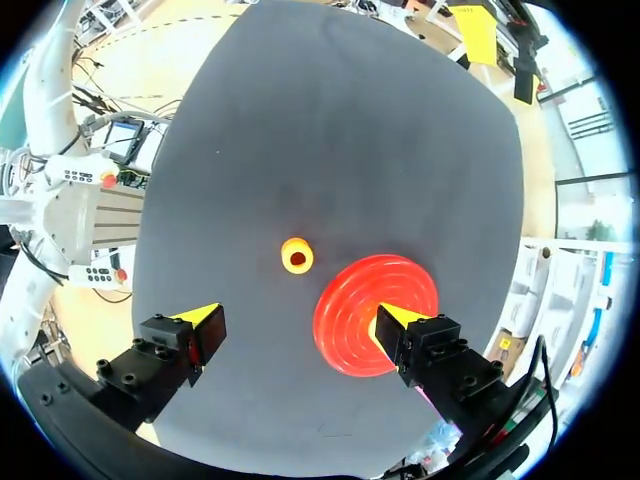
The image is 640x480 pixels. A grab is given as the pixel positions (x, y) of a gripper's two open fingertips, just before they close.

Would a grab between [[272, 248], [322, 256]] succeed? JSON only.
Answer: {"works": true}

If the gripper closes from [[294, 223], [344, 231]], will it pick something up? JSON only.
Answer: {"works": false, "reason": "slips"}

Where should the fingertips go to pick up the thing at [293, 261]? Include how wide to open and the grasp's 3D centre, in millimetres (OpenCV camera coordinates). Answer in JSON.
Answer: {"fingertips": [[273, 255], [320, 252]], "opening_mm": 47, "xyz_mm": [-11, 20, 212]}

